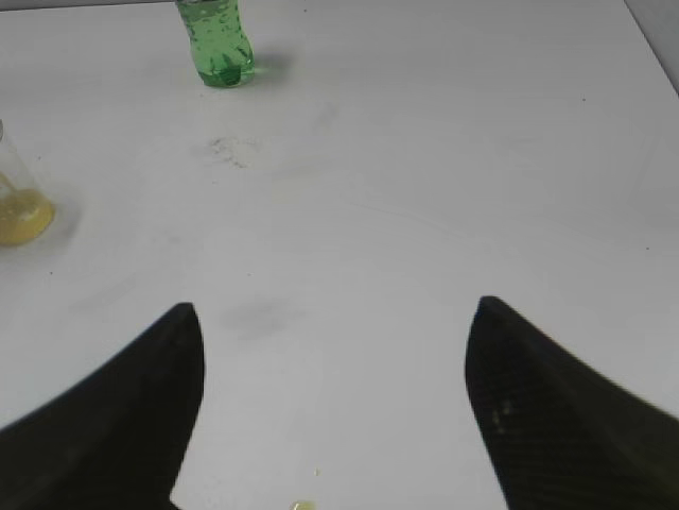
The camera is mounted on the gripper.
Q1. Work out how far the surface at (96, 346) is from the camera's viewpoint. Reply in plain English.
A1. Measured from the camera, the surface at (96, 346) is 368 mm away.

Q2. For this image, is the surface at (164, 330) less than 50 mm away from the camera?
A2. no

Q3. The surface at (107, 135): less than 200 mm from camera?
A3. no

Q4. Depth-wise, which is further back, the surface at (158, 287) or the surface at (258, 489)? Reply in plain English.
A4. In this photo, of the surface at (158, 287) and the surface at (258, 489), the more distant one is the surface at (158, 287).

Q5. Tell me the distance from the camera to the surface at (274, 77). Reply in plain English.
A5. The distance between the lens and the surface at (274, 77) is 549 mm.

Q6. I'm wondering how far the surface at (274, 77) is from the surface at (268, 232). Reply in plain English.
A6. The surface at (274, 77) lies at a distance from the surface at (268, 232) of about 209 mm.

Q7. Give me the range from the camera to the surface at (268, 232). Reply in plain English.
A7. The z-distance from the camera to the surface at (268, 232) is 421 mm.

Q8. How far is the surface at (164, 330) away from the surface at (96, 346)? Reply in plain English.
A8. The distance separating the surface at (164, 330) and the surface at (96, 346) is roughly 306 mm.

